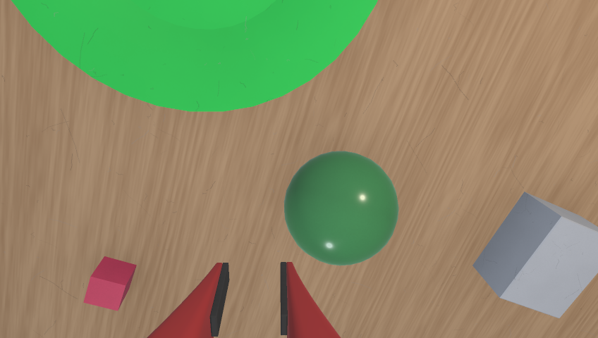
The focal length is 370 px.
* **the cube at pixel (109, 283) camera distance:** 0.241 m
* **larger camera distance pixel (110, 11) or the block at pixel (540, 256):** the block at pixel (540, 256)
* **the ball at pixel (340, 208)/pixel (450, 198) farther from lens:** pixel (450, 198)
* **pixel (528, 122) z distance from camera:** 0.247 m
